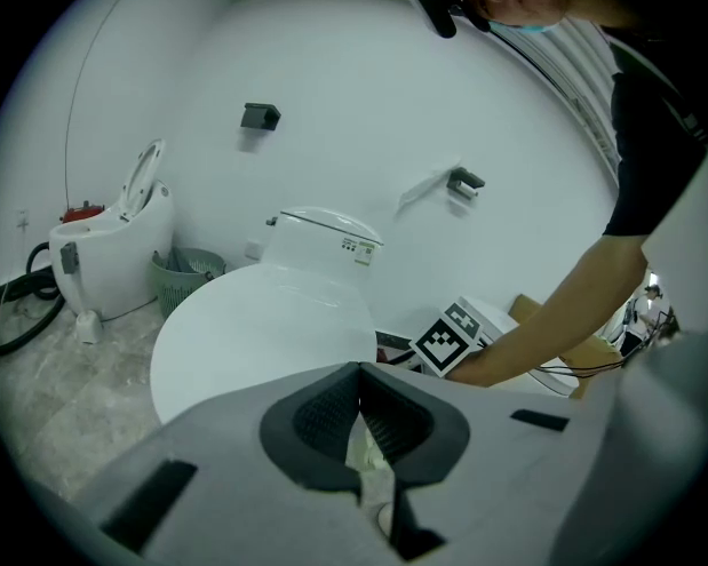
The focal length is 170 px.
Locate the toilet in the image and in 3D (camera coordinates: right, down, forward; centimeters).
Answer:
(267, 331), at (-13.3, 7.4, 24.4)

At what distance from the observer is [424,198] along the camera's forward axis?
32.01 inches

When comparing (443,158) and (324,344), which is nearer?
(324,344)

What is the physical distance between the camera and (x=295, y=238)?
0.55 m

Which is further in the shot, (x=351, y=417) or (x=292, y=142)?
(x=292, y=142)

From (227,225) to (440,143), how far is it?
1.27 meters

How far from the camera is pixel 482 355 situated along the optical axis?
0.20 m

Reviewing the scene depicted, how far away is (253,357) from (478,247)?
3.840ft

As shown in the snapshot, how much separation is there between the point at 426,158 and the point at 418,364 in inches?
38.12

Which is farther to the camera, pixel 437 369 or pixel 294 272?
pixel 294 272

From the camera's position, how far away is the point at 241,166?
2.411 ft

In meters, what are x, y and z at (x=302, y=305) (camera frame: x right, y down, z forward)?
(-0.104, 0.047, 0.341)

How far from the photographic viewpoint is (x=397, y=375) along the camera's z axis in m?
0.09

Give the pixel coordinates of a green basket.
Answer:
(187,279)

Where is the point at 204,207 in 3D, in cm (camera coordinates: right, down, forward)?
(-89.7, -44.7, 79.0)

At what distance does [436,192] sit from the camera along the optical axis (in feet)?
2.63

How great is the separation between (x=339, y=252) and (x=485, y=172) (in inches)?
39.31

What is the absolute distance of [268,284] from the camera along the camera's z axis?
36.4 centimetres

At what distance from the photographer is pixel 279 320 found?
0.28 m
